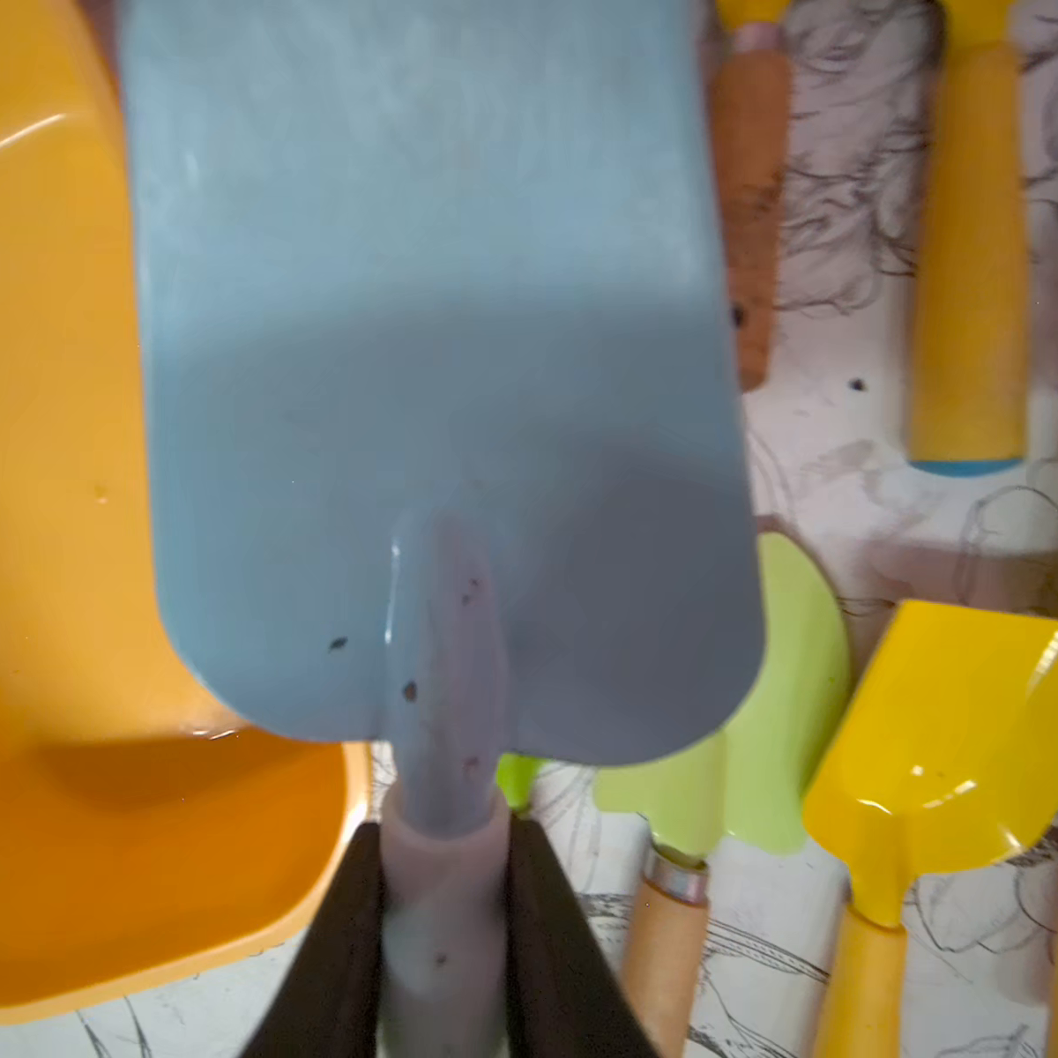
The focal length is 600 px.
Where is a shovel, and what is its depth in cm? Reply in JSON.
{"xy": [987, 703], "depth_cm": 17.8}
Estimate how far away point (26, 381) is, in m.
0.200
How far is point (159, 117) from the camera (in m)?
0.076
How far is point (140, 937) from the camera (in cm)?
16.5
